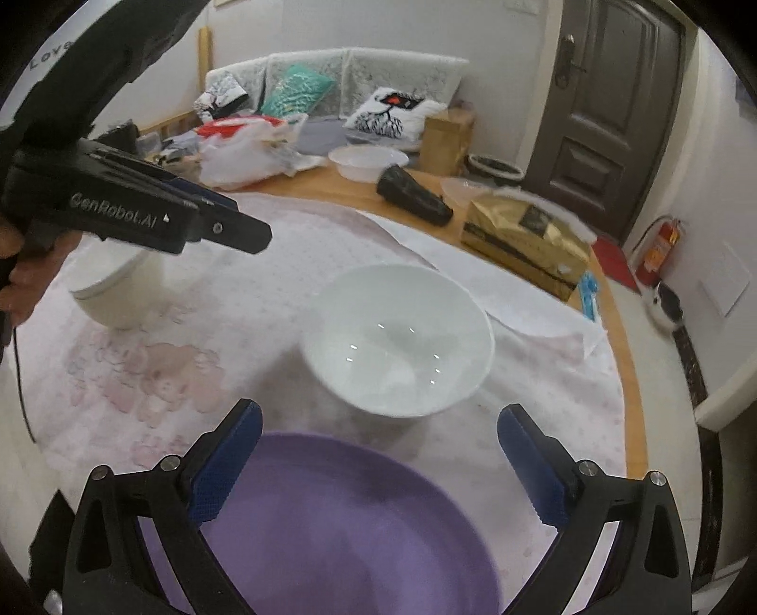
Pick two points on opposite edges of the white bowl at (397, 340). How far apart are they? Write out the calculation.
Actual size ≈ 11.5 cm
Edge pixels: (311, 312), (490, 370)
Size in the image = √((490 - 311)² + (370 - 312)²) = 188 px
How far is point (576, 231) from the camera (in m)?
0.269
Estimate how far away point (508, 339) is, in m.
0.244
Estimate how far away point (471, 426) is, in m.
0.194
